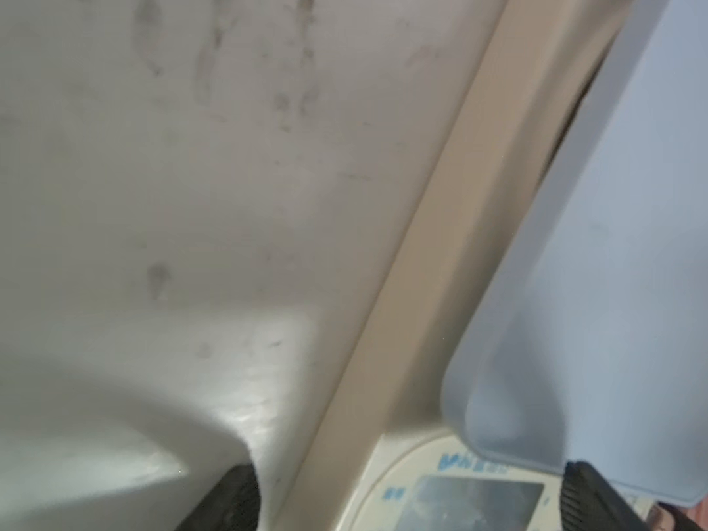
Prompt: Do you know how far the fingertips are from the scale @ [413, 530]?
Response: 0.011 m.

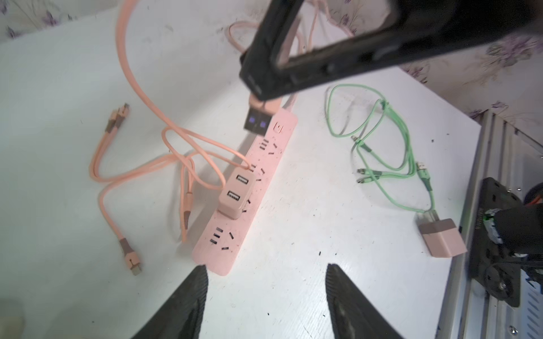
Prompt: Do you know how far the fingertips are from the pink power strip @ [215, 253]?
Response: 0.125 m.

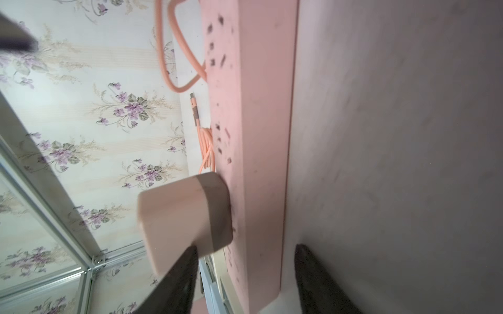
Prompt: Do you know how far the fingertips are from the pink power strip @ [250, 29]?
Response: 0.096 m.

